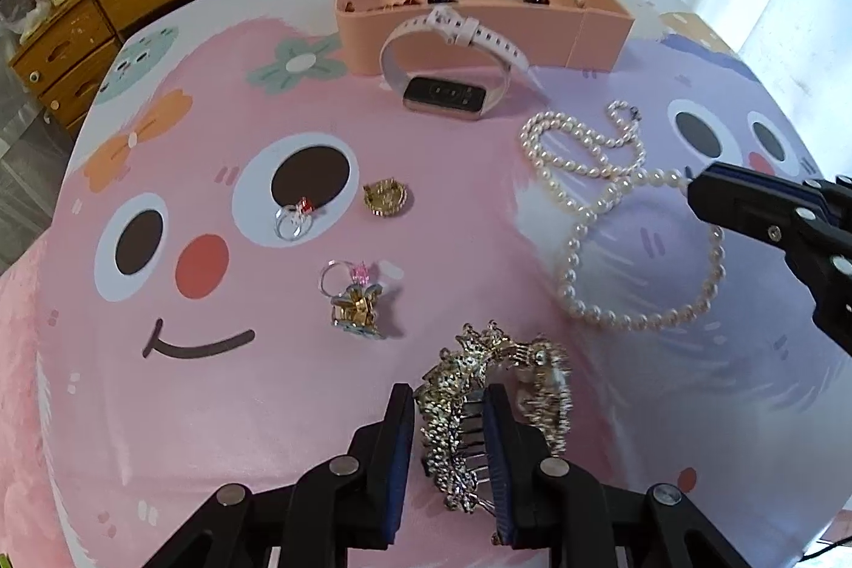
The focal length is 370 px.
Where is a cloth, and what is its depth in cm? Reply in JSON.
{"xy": [141, 437], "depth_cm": 13.1}
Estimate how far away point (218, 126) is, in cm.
18.3
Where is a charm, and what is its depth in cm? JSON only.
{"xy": [355, 301], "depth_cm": 13.8}
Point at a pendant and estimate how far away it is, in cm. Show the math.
Pixel: (386, 197)
Edges: (364, 205), (407, 192)
Apparent size = sqrt((407 - 364)^2 + (205 - 192)^2) = 45 px
Actual size: about 2.0 cm
Depth = focal length * actual size / apparent size = 370 * 2.0 / 45 = 16.4 cm
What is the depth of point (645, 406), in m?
0.142
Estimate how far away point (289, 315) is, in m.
0.150
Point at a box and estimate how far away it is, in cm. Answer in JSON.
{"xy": [595, 28], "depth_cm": 16.5}
